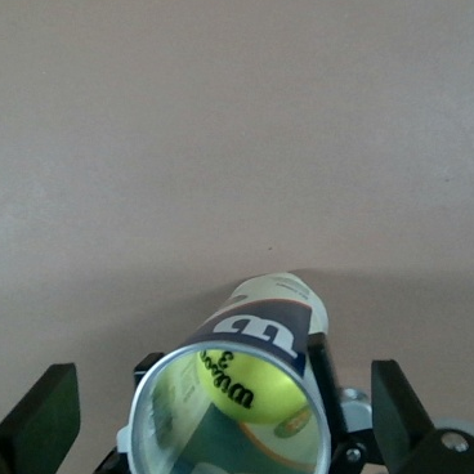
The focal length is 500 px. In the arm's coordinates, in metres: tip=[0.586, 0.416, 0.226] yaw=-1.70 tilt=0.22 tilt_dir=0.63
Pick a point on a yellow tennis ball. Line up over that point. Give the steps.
Yellow tennis ball: pixel (249, 388)
Spot straight below the gripper: (235, 355)
Error right in the image ≈ -0.002 m
Error up in the image ≈ -0.024 m
Image right, in the arm's axes = (cos(yaw), sin(yaw)) = (cos(-1.70), sin(-1.70)) = (-0.129, -0.992)
Image up, in the arm's axes = (-sin(yaw), cos(yaw)) = (0.992, -0.129)
Move = error right × image right + error up × image up = -0.002 × (-0.129, -0.992) + (-0.024) × (0.992, -0.129) = (-0.024, 0.005) m
Goal = tip + move = (0.586, 0.416) + (-0.024, 0.005) = (0.562, 0.421) m
Distance to move = √((-0.024)² + 0.005²) = 0.025 m
Already lined up (within 0.02 m)? 0.025 ≥ 0.02, so no
